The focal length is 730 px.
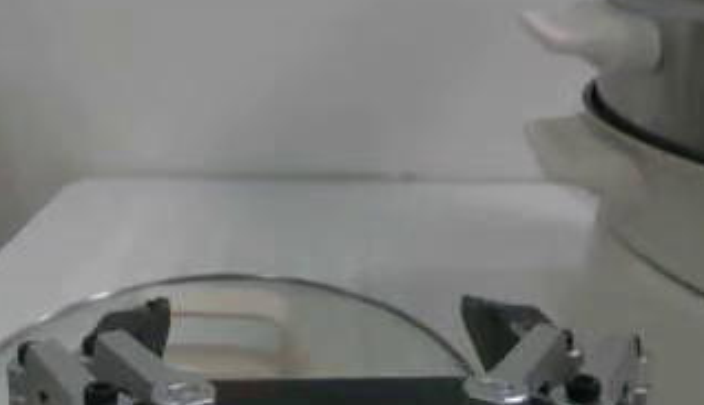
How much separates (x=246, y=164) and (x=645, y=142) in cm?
43.5

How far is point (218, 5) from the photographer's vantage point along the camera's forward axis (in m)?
0.63

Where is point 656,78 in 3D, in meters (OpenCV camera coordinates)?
(0.127, -0.053, 0.314)

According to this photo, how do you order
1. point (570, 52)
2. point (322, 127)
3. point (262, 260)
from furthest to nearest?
1. point (322, 127)
2. point (262, 260)
3. point (570, 52)

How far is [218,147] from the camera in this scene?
683mm

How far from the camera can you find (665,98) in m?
0.31

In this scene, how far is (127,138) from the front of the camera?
0.68m

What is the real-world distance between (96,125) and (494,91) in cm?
37.3

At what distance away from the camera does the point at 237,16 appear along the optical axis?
0.63 meters

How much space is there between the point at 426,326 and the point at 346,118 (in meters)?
0.27

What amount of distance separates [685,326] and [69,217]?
466mm

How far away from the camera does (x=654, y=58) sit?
0.31m

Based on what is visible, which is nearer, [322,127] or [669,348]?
[669,348]

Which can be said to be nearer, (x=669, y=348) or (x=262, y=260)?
(x=669, y=348)

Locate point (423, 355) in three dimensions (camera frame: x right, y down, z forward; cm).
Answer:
(3.9, 8.6, 42.8)

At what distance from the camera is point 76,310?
18.20 inches

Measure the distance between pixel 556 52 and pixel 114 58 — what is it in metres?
0.45

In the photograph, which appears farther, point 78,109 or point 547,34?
point 78,109

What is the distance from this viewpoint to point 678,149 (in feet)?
1.01

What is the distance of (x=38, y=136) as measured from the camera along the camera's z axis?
674 millimetres

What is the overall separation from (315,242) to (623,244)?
0.867 ft

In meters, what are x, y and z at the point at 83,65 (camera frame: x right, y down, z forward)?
(-0.251, -0.127, 0.648)

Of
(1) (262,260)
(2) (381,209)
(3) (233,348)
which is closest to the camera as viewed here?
(3) (233,348)
